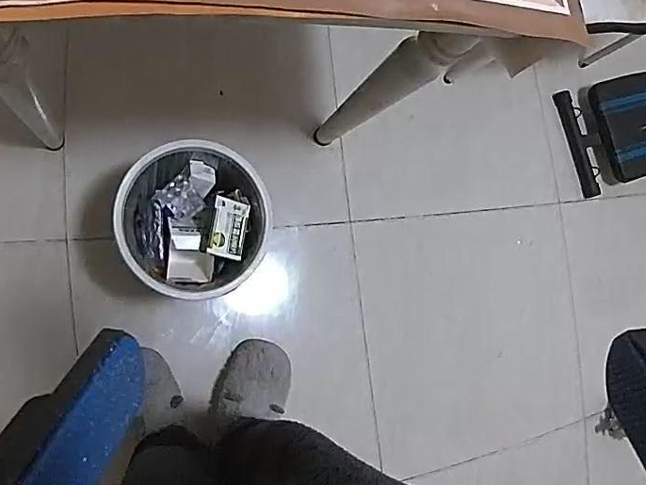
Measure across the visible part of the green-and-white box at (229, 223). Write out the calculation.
Actual size ~ 9.7 cm
Opposite edges: (221, 257), (235, 198)
Size in pixels = sqrt((235 - 221)**2 + (257 - 198)**2) = 61 px
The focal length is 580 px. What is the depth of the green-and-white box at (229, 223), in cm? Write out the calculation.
Depth = focal length * actual size / size in pixels = 580 * 9.7 / 61 = 92.2 cm
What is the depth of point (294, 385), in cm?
109.9
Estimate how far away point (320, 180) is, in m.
1.225
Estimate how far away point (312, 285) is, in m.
1.164
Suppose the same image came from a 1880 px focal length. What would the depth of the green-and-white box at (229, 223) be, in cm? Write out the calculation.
Depth = focal length * actual size / size in pixels = 1880 * 9.7 / 61 = 299.0 cm
